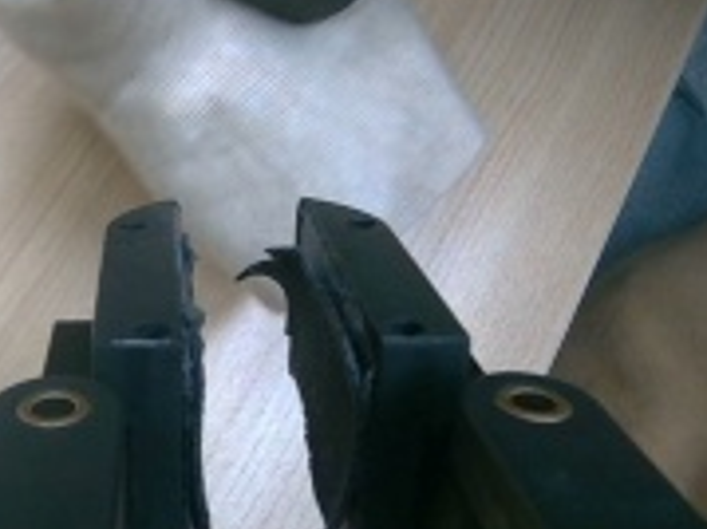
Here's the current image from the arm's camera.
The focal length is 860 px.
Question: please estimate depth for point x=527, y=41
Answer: ~22.0 cm

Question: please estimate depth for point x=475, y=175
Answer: ~20.6 cm

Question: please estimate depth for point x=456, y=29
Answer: ~21.2 cm

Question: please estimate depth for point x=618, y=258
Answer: ~27.4 cm

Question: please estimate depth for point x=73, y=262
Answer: ~16.2 cm

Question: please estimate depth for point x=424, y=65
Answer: ~15.7 cm

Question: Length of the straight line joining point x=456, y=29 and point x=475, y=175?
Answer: ~3.6 cm

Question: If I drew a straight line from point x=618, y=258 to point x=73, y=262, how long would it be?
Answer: ~17.2 cm

